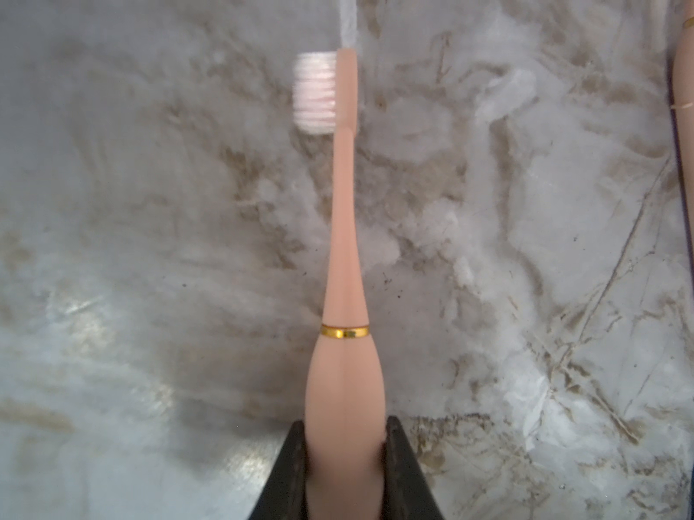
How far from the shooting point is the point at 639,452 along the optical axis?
0.535 feet

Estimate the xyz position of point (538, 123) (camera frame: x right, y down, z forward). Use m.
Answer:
(0.074, -0.049, 0.117)

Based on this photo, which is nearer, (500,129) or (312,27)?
(312,27)

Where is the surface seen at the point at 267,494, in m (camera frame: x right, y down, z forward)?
(-0.018, 0.050, 0.063)

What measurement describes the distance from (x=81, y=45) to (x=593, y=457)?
0.25 meters

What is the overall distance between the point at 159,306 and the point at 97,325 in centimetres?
1.6

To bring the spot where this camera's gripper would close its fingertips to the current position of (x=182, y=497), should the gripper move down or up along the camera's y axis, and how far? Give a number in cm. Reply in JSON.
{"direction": "down", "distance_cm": 1.8}

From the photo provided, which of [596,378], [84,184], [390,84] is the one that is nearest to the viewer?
[84,184]

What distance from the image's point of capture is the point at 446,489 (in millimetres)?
123

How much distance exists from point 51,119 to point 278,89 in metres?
0.06

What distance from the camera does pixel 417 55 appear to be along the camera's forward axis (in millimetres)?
98

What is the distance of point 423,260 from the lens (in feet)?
0.35

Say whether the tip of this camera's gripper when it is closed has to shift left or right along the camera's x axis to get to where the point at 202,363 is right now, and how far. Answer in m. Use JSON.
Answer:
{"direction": "left", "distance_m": 0.041}

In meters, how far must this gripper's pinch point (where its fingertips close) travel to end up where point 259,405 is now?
0.03

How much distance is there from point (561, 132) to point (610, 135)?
0.093 ft

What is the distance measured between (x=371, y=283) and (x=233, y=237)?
0.154 ft

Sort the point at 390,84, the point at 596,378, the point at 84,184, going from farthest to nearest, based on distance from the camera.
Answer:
the point at 596,378
the point at 390,84
the point at 84,184

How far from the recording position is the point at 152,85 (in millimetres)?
77

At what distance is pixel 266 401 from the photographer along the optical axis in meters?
0.10

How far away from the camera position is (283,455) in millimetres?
76

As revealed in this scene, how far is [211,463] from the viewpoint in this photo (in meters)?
0.09

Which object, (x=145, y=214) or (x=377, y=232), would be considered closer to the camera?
(x=145, y=214)

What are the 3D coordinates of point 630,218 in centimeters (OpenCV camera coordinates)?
(13.0, -1.8, 14.0)

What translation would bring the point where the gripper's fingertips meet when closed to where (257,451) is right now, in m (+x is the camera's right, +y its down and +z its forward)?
(-0.027, 0.007, 0.002)

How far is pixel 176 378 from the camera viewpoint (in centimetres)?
8.5

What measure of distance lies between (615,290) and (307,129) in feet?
0.51

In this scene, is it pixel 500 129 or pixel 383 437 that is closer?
pixel 383 437
